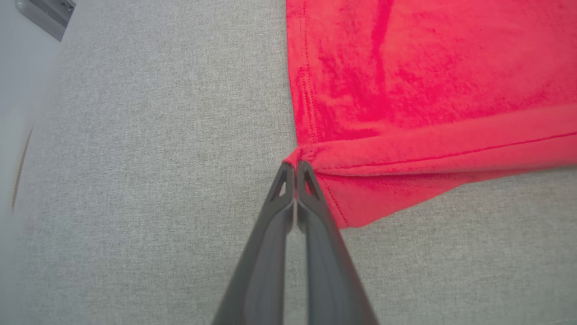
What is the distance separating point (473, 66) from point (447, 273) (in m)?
0.160

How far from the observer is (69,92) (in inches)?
8.47

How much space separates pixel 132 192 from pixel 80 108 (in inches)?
4.38

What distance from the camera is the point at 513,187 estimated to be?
0.148 metres

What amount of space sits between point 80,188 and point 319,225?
0.710 feet

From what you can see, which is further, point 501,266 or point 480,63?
point 480,63

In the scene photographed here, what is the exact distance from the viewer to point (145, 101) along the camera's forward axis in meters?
0.192

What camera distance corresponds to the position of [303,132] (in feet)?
0.552

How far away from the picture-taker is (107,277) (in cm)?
16.2

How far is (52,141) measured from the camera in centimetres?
20.1

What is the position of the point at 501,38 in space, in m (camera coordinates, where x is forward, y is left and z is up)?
(0.175, -0.180, 0.099)

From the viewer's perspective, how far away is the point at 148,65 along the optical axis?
0.203m

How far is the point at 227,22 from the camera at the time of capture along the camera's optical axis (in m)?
0.205

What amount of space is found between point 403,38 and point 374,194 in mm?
136

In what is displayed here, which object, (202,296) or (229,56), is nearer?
(202,296)

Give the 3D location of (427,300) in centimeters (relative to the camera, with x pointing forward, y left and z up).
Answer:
(14.6, -9.6, -10.0)

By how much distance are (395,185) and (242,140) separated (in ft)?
0.382

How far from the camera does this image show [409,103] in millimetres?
169

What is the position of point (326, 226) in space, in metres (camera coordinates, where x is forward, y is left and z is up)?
(0.070, -0.012, -0.023)

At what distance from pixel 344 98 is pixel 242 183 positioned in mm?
103

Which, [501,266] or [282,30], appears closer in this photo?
[501,266]
